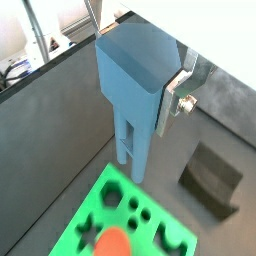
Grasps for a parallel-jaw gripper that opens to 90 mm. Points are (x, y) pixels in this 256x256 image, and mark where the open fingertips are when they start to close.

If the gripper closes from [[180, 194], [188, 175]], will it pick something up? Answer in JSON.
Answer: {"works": false, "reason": "off_balance"}

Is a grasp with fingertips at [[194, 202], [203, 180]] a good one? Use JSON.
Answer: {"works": true}

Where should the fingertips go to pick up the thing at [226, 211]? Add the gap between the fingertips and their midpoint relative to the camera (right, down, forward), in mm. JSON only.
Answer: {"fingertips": [[195, 203], [203, 181]], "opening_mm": 54, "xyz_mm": [183, 116, 379]}

